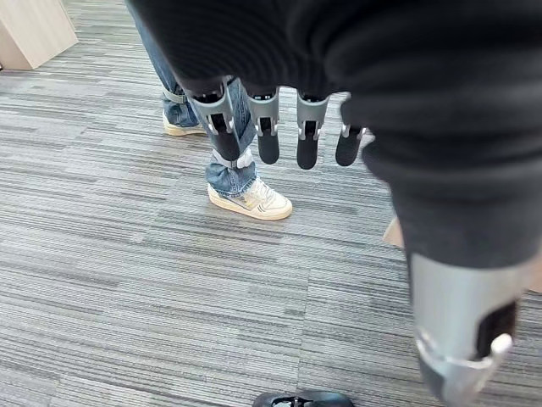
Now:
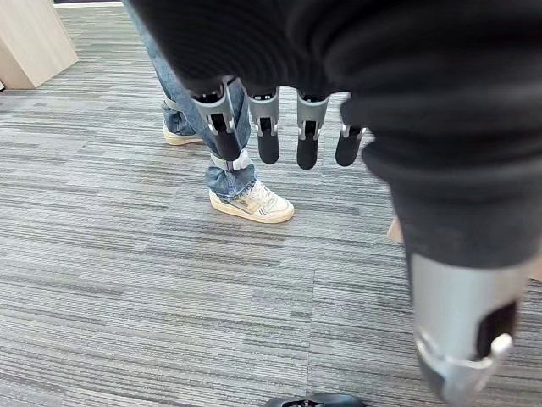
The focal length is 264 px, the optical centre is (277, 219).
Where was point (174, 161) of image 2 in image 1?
[174, 152]
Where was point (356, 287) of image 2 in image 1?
[350, 287]
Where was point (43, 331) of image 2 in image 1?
[39, 319]
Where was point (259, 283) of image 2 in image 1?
[255, 280]
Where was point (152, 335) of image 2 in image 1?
[147, 327]
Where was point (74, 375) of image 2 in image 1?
[69, 363]
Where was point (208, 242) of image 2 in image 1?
[206, 237]
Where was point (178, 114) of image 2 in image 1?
[177, 105]
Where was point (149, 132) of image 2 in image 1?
[149, 121]
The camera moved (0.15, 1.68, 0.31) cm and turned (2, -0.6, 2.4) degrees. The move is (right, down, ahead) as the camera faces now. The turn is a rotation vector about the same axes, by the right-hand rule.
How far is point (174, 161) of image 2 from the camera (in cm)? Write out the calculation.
Match in image 1: (174, 152)
Lens distortion: small
Corrected for the turn = (174, 152) rotated by (-2, 0.6, -2.4) degrees = (175, 166)
Shift in y = 166 - 161 = 5 px, too small to triangulate
Depth by eye ≈ 91.5 cm
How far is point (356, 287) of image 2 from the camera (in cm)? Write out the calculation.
Match in image 1: (350, 287)
Lens distortion: small
Corrected for the turn = (350, 287) rotated by (-2, 0.6, -2.4) degrees = (357, 294)
Shift in y = 294 - 287 = 7 px, too small to triangulate
Depth by eye ≈ 58.6 cm
